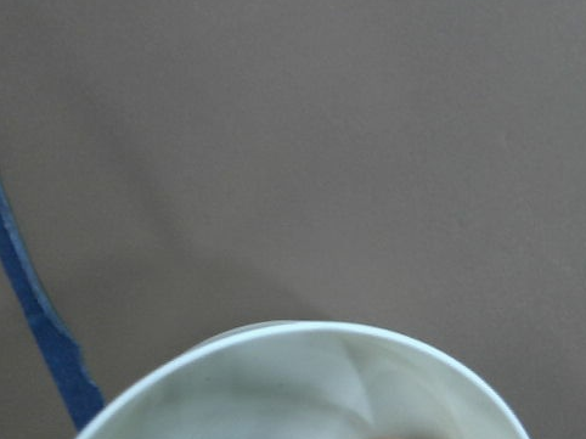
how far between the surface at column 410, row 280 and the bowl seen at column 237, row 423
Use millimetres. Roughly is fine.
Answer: 67 millimetres.
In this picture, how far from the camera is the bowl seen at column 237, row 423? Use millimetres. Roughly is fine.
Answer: 164 millimetres.
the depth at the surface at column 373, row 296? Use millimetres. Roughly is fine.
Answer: 171 millimetres.
